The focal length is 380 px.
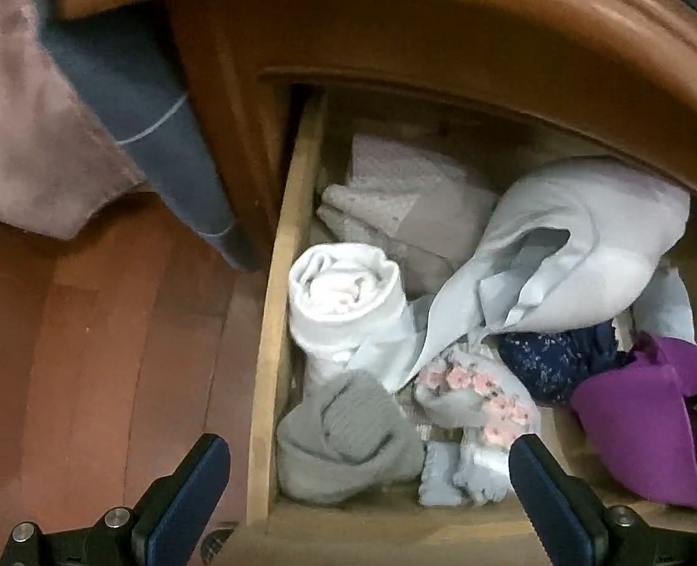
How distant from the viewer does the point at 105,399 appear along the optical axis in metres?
0.46

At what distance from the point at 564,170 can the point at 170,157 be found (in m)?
0.20

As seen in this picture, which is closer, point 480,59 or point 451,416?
point 480,59

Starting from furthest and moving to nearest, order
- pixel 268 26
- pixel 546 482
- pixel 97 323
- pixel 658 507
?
1. pixel 97 323
2. pixel 658 507
3. pixel 268 26
4. pixel 546 482

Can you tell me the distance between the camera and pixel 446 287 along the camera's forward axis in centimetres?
18.4

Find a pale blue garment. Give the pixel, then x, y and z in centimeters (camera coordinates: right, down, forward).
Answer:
(574,241), at (11.0, -2.4, 16.3)

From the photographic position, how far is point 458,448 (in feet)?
0.66

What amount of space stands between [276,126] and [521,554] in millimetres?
241

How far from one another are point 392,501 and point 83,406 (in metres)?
0.52

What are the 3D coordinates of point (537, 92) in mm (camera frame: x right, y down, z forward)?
(72, -79, 124)

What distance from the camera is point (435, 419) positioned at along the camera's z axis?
201 mm

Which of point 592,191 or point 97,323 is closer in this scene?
point 592,191

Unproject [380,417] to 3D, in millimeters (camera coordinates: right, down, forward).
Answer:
(13, 55, 148)

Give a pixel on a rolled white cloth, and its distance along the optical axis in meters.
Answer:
[342, 291], 0.172 meters

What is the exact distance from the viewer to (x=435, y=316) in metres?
0.19

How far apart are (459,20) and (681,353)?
0.711ft

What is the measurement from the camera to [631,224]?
0.16 meters

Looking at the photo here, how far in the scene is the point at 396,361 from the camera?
190mm

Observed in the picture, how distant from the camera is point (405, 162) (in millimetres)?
231
